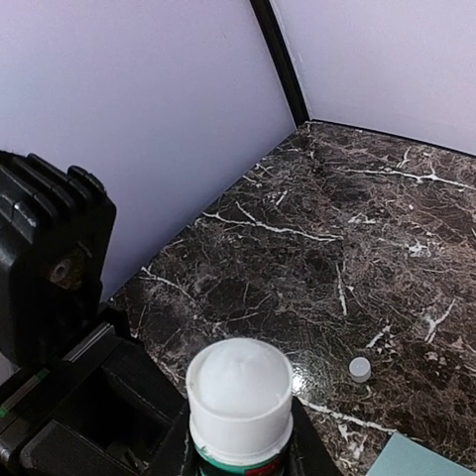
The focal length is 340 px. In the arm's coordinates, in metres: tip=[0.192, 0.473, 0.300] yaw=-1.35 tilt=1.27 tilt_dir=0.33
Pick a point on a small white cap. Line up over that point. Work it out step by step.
Small white cap: pixel (360, 366)
Going straight down, the gripper lands: below the picture
Error right in the picture ≈ 0.042 m
Error up in the picture ≈ 0.116 m
Picture right, in the arm's axes = (cos(yaw), sin(yaw)) = (cos(-1.35), sin(-1.35)) = (0.219, -0.976)
Picture up, in the arm's axes = (-sin(yaw), cos(yaw)) = (0.976, 0.219)
Move = error right × picture right + error up × picture up = 0.042 × (0.219, -0.976) + 0.116 × (0.976, 0.219) = (0.122, -0.016) m
Target = tip + move = (0.192, 0.473) + (0.122, -0.016) = (0.314, 0.457) m
Distance to move = √(0.122² + (-0.016)²) = 0.123 m
Lined up before the move (within 0.02 m)? 0.123 ≥ 0.02, so no
